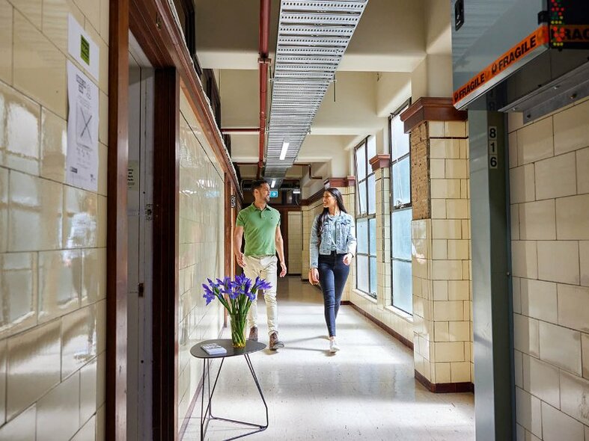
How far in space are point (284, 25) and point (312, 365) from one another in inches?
121

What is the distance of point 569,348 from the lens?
4.62 feet

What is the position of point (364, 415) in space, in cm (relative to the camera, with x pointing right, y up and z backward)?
(49, -138, -296)

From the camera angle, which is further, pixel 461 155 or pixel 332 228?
pixel 332 228

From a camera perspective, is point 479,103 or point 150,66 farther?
point 150,66

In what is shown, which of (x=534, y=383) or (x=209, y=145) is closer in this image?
(x=534, y=383)

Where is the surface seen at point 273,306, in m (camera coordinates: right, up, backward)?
(-0.23, -0.95, -4.63)

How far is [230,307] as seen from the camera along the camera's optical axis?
280 cm

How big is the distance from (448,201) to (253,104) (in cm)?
356

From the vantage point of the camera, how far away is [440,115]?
3535 mm

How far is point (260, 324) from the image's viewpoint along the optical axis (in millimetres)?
6276

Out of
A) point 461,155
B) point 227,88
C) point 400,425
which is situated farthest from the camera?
point 227,88

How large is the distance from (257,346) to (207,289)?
0.49m

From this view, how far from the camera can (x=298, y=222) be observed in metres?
15.0

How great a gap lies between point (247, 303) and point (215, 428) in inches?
33.9

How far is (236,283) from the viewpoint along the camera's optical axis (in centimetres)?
276

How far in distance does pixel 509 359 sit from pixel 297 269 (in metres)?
13.4

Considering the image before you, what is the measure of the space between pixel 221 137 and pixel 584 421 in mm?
4189

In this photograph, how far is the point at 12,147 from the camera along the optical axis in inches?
29.8

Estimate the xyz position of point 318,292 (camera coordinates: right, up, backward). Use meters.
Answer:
(0.59, -1.77, -10.26)

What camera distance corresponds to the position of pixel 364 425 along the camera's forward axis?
9.18 feet

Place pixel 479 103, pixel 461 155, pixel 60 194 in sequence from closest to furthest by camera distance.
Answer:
pixel 60 194 → pixel 479 103 → pixel 461 155

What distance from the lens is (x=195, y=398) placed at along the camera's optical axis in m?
3.19
